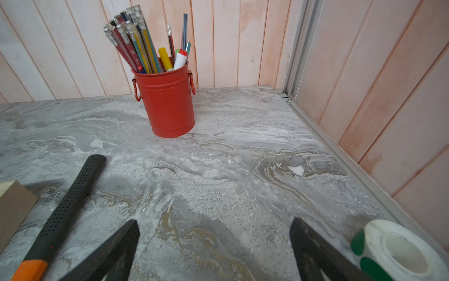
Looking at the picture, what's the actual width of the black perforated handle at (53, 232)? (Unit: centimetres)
2.5 centimetres

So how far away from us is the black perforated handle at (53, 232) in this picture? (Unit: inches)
The black perforated handle at (53, 232) sits about 6.8 inches away.

